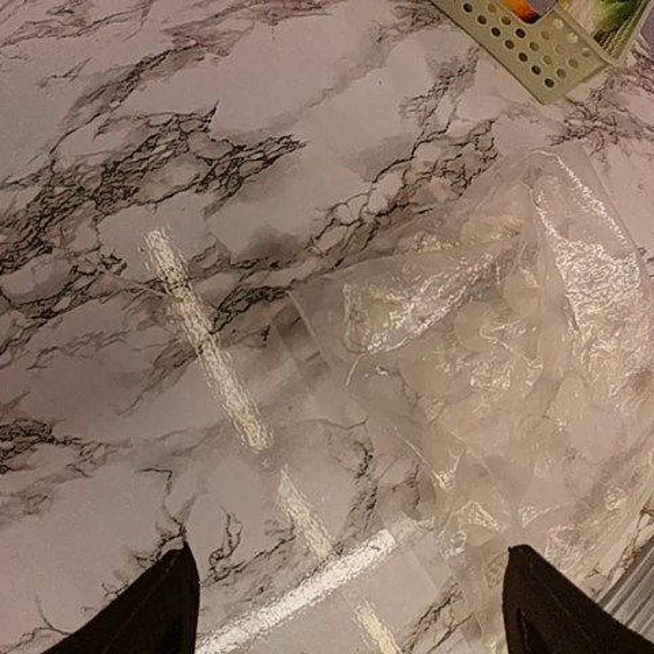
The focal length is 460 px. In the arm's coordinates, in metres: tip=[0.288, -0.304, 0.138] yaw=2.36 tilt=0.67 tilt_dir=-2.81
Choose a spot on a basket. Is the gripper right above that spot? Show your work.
Basket: pixel (549, 53)
Going straight down, the gripper lands at: (262, 487)
Gap right in the picture ≈ 0.198 m
Gap up in the picture ≈ 0.296 m
Picture right, in the arm's axes = (cos(yaw), sin(yaw)) = (cos(2.36), sin(2.36)) = (-0.710, 0.704)
Picture up, in the arm's axes = (-sin(yaw), cos(yaw)) = (-0.704, -0.710)
Move = gap right × picture right + gap up × picture up = 0.198 × (-0.710, 0.704) + 0.296 × (-0.704, -0.710) = (-0.349, -0.071) m
Target = tip + move = (0.288, -0.304) + (-0.349, -0.071) = (-0.061, -0.375) m
Length of the move = √((-0.349)² + (-0.071)²) = 0.356 m
Lined up (within 0.02 m)? 0.356 ≥ 0.02, so no
